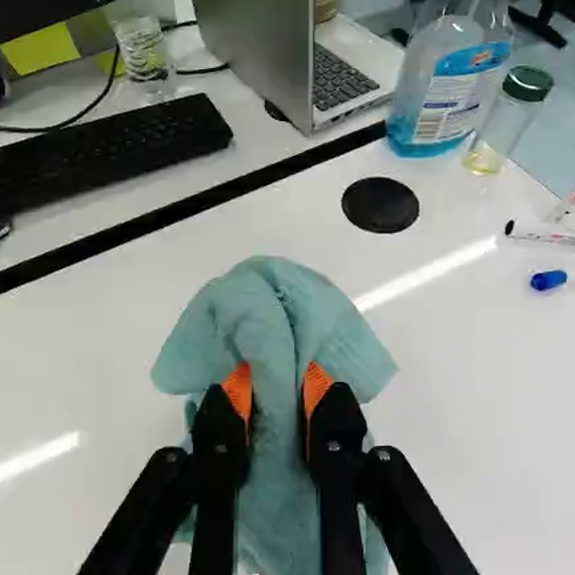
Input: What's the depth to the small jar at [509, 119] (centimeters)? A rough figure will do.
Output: 33cm
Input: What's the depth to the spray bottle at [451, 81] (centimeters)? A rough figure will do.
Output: 33cm
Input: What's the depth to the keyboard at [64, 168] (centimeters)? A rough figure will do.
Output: 38cm
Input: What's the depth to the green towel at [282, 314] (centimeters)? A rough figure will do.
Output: 14cm
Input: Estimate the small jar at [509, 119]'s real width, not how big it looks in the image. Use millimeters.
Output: 41mm
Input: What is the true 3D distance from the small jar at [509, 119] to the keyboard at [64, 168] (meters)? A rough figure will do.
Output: 0.50m
